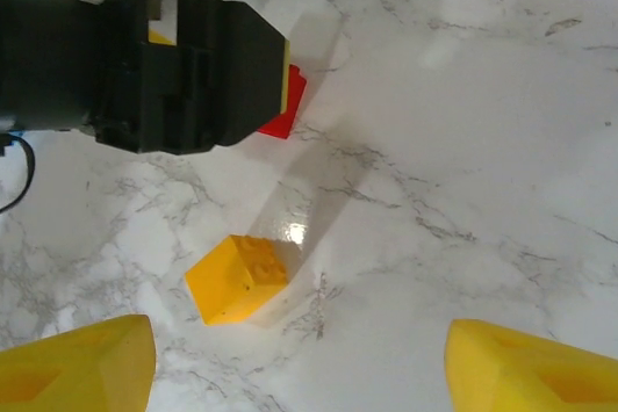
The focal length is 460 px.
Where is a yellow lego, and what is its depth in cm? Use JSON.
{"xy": [237, 279], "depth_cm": 23.2}
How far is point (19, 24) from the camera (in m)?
0.15
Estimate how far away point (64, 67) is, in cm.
16.5
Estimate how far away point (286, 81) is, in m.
0.22
